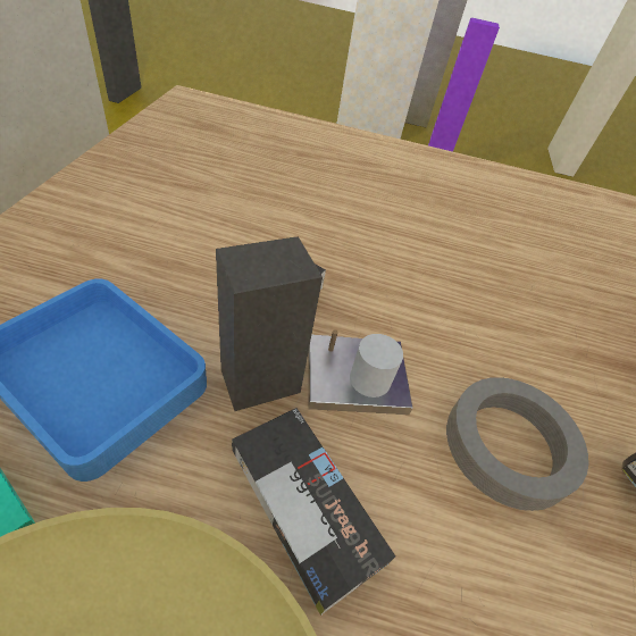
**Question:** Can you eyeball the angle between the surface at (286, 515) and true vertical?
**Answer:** 90 degrees

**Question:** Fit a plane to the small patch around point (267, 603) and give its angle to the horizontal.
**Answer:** 46 degrees

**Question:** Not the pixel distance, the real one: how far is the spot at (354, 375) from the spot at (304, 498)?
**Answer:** 4 inches

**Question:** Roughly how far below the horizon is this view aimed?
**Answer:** 47 degrees

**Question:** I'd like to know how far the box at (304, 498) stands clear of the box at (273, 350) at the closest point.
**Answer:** 1 inch

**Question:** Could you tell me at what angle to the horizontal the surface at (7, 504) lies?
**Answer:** 0 degrees

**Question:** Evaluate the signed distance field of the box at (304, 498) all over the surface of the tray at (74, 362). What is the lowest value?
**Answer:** 2 inches

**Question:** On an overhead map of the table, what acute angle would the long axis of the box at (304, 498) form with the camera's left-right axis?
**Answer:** 57 degrees

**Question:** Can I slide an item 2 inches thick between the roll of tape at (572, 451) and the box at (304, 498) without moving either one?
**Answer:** Yep

